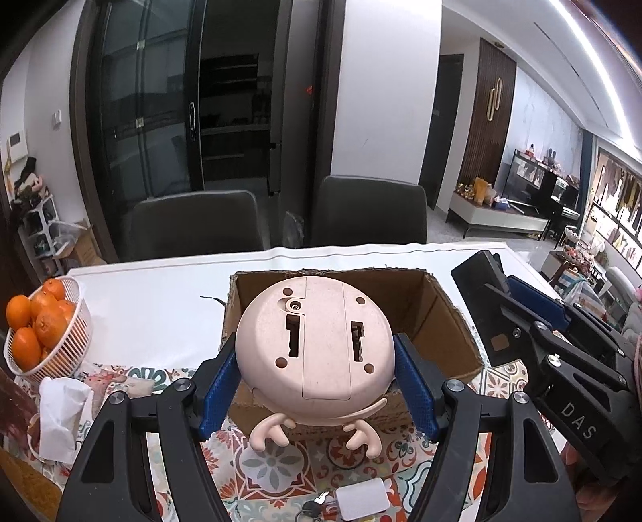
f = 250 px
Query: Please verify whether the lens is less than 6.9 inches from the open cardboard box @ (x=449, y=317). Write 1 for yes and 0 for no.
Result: 0
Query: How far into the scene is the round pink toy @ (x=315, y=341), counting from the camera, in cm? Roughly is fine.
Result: around 9 centimetres
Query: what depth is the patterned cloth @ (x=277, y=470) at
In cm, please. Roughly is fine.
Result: around 22 centimetres
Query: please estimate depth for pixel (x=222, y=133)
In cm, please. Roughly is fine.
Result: around 254 centimetres
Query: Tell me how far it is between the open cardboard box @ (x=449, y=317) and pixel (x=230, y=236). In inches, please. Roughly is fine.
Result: around 20 inches
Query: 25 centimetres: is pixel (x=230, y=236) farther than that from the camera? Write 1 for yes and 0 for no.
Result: 1
